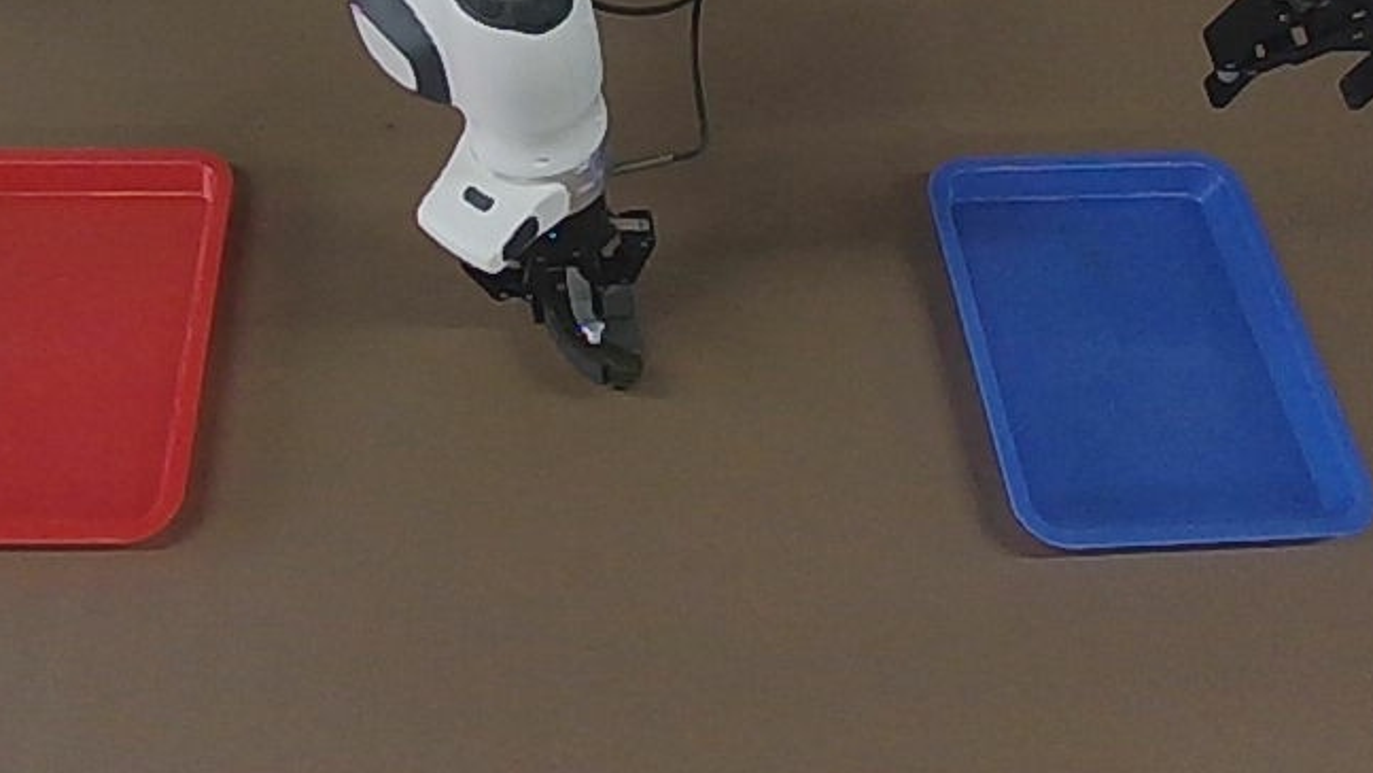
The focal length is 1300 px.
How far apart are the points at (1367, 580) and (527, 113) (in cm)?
68.3
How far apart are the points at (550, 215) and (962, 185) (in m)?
0.437
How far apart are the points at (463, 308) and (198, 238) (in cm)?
22.4
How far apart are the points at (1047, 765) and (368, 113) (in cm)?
71.6
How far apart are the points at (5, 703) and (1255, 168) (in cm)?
105.4
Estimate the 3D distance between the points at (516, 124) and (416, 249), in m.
0.330
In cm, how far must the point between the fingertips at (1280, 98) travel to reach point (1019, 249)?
27.2
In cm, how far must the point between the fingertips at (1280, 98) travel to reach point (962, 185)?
28.8
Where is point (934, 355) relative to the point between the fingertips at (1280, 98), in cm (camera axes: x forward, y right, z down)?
18.5, -16.4, 18.2
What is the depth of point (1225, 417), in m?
0.975
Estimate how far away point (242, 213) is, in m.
1.061
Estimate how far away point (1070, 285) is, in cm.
104.1
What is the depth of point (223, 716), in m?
0.842
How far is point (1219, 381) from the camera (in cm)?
99.2
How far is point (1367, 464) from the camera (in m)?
0.937
